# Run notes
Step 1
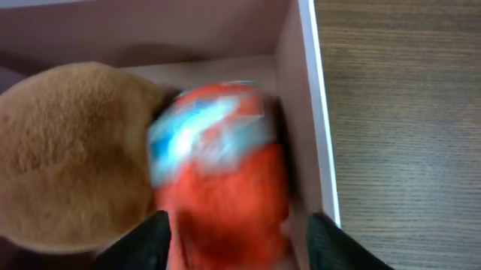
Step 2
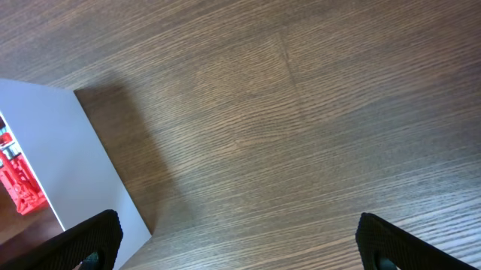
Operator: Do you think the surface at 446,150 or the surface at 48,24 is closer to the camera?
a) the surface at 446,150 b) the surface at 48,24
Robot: a
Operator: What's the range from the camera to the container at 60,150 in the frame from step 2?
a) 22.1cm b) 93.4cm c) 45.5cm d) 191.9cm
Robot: a
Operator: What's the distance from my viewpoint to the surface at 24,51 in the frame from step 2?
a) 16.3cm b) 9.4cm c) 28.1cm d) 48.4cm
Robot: c
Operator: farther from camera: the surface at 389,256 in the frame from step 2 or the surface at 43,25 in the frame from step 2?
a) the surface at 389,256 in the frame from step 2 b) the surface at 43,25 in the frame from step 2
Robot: b
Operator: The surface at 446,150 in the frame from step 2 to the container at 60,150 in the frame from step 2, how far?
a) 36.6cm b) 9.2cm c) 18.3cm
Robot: a
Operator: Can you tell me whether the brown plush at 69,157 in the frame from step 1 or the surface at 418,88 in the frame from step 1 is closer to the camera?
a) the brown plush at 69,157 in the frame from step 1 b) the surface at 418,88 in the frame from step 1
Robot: a
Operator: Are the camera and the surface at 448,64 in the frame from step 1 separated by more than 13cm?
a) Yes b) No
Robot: a
